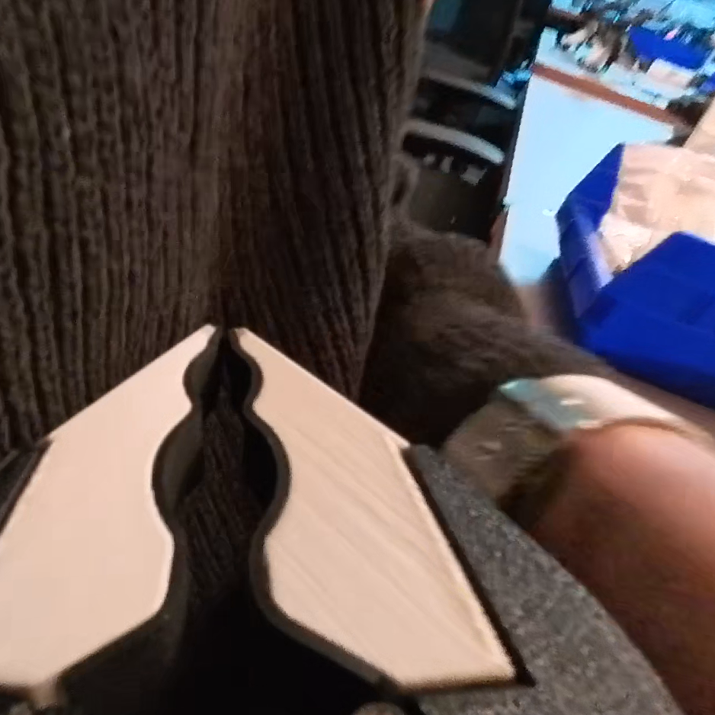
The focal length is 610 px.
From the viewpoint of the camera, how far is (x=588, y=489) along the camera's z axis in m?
0.15

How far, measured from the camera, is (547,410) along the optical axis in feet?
0.58

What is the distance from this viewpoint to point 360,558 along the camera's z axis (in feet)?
0.26

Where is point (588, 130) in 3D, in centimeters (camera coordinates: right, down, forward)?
(39.7, -40.4, 125.9)

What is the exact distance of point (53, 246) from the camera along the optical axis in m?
0.10

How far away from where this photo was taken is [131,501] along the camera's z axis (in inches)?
3.17

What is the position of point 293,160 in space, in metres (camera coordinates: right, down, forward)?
(-0.018, -0.048, 0.156)

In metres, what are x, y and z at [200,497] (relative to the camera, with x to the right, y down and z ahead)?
(-0.042, 0.038, 0.155)

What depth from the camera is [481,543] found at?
0.08 m

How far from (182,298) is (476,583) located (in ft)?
0.33

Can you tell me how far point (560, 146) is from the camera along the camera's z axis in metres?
1.05

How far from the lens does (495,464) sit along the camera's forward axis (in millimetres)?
173

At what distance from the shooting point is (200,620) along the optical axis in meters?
0.16
